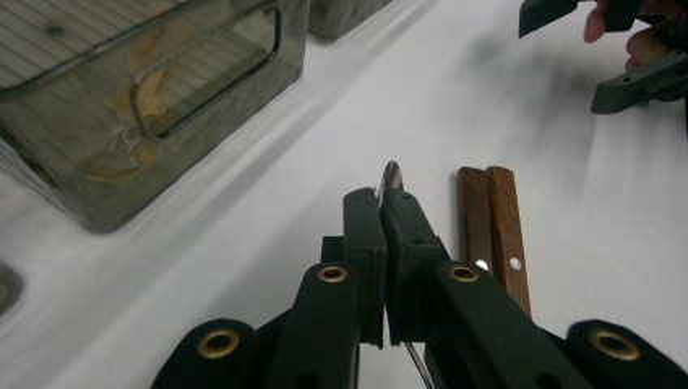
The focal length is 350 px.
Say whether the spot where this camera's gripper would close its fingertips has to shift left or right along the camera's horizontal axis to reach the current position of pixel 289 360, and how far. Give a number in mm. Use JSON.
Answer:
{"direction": "left", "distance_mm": 17}

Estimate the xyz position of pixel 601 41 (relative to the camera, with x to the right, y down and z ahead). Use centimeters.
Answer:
(25.0, -14.9, 34.0)

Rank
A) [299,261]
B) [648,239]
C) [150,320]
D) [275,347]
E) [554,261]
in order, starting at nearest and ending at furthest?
[275,347], [150,320], [299,261], [554,261], [648,239]

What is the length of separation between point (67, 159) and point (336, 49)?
18.6cm

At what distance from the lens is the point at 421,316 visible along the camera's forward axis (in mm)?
80

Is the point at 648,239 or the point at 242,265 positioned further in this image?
the point at 648,239

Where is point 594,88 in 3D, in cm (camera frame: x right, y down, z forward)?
(20.8, -8.8, 29.0)

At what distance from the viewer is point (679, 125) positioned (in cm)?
28.2

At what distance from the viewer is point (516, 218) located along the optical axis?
183 millimetres

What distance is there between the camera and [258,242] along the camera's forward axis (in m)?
0.160

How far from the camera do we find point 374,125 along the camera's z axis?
0.216 metres

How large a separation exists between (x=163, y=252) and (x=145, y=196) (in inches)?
1.02

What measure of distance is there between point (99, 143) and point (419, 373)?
145mm

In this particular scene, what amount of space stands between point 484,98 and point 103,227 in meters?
0.244

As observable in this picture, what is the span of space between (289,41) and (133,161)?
10.3 cm

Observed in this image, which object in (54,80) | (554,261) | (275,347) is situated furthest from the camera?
(554,261)

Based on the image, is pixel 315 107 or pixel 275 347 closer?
pixel 275 347

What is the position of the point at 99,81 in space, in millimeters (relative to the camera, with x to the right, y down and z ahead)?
(-74, -34, 106)

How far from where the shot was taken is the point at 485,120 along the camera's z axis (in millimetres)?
240

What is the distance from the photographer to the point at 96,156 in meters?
0.120

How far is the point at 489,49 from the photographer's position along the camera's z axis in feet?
0.957

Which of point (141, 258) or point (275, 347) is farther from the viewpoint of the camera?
point (141, 258)

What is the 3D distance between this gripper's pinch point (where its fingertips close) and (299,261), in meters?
0.059

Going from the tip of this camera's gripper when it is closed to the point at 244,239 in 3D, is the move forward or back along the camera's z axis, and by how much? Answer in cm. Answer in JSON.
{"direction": "forward", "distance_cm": 4.6}

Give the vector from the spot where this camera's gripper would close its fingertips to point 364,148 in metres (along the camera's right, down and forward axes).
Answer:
(0.002, -0.034, 0.091)

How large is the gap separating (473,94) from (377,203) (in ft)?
0.614

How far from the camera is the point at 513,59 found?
0.953ft
